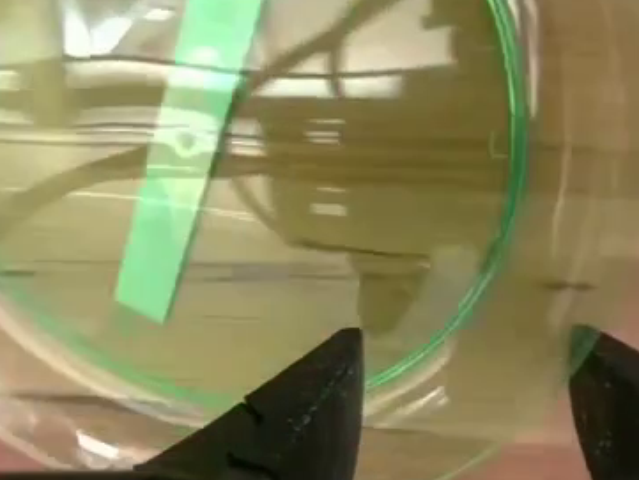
[request] between point column 278, row 284 and point column 261, row 390 which is further from camera
(1) point column 278, row 284
(2) point column 261, row 390
[reply] 1
[request] What's the range from the camera to point column 599, row 98?
(1) 90 mm
(2) 185 mm
[reply] 1
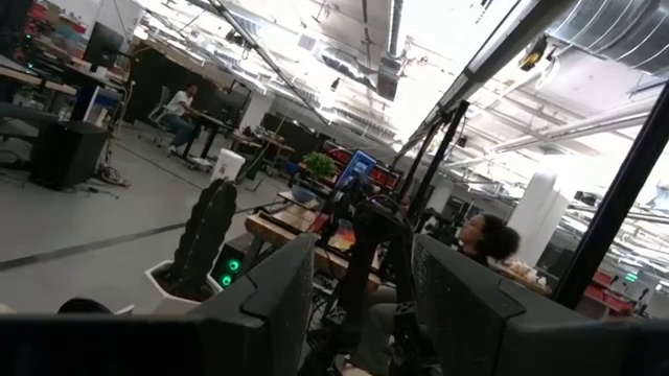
[request] between point column 319, row 158 and point column 161, row 111 which is further from camera
(1) point column 319, row 158
(2) point column 161, row 111
[reply] 2
[request] What's the range from the camera to point column 520, row 219?
(1) 2385 mm
(2) 4584 mm
(3) 8811 mm
[reply] 2
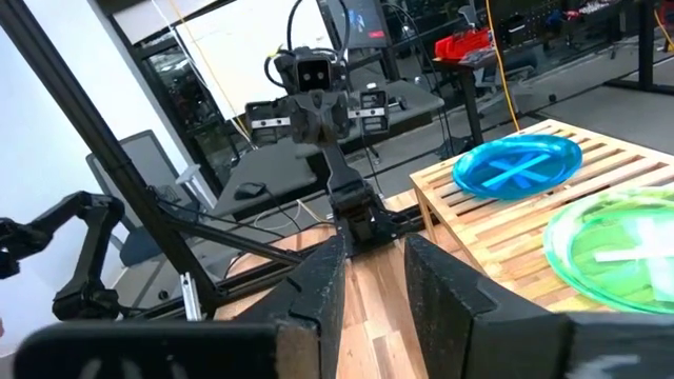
[request] between point column 75, row 156 and point column 550, row 196 which is further from camera
(1) point column 550, row 196
(2) point column 75, row 156
[reply] 2
[request] What's the range from the camera to point column 567, row 258?
(1) 302 mm
(2) 541 mm
[reply] 1
